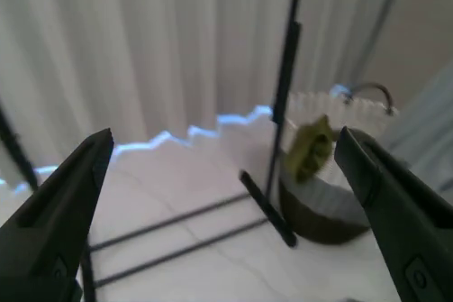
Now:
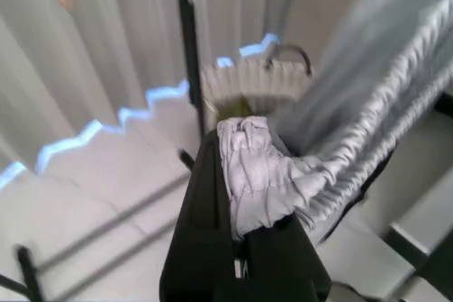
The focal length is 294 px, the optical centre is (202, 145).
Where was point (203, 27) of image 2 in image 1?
hidden
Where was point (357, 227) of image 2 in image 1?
hidden
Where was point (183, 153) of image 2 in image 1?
[244, 174]
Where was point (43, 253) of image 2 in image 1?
[99, 235]
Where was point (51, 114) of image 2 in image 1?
[134, 115]
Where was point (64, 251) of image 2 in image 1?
[119, 238]
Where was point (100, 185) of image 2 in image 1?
[161, 187]
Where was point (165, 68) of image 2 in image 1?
[239, 96]
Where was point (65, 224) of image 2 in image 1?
[124, 214]
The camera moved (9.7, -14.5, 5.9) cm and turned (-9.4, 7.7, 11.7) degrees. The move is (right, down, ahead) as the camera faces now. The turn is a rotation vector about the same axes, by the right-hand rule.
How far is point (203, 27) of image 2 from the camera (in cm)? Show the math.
Match in image 1: hidden, so can't triangulate
Depth ~ 142.7 cm
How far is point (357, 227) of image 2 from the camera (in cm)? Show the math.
Match in image 1: hidden, so can't triangulate
Depth ~ 106.0 cm
